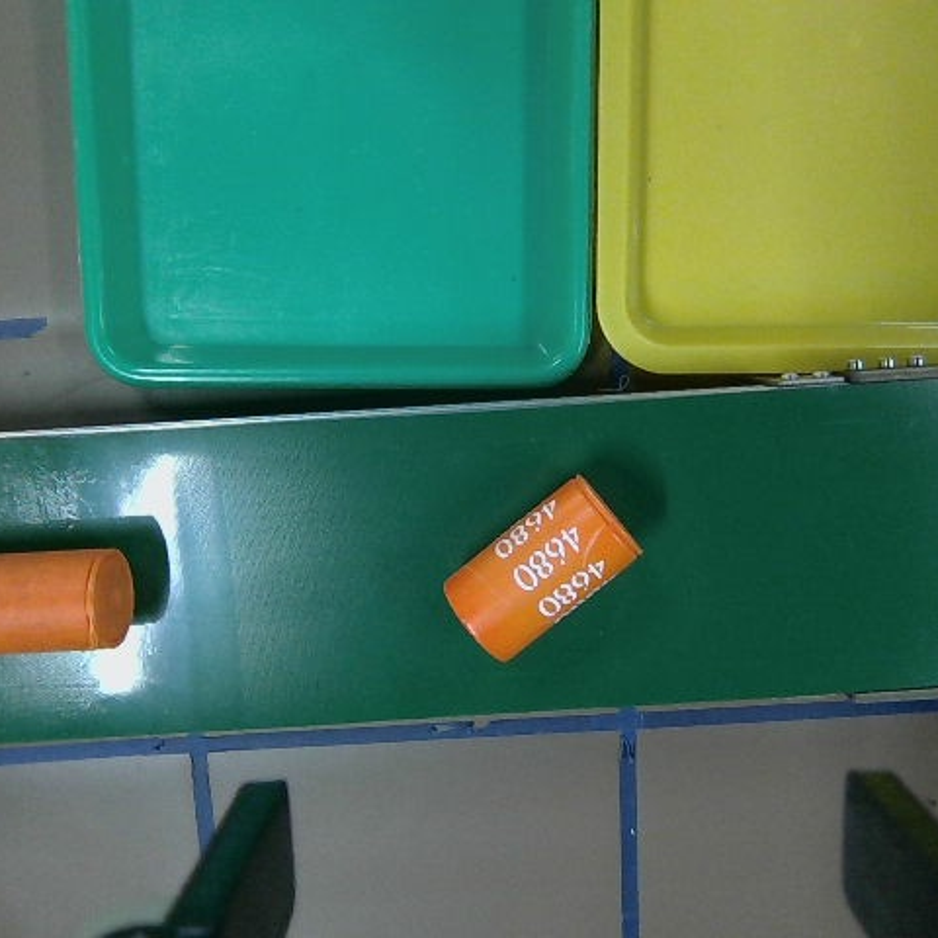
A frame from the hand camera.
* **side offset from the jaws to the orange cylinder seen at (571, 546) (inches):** right by 0.8
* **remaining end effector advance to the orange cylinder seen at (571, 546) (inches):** 9.4
